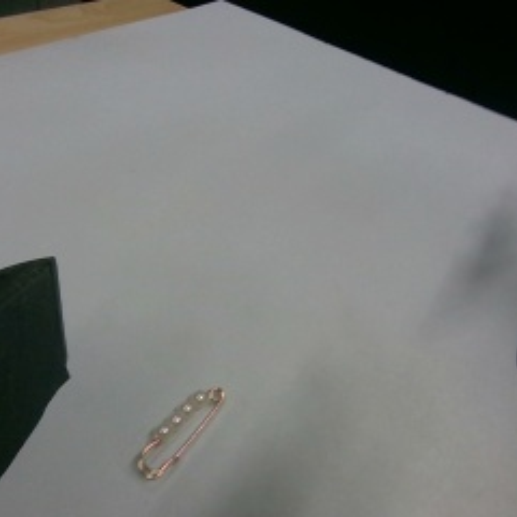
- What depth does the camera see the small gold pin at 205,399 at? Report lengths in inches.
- 6.4 inches
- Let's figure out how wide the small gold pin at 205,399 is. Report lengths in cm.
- 1.1 centimeters
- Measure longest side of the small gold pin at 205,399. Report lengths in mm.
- 38 millimeters
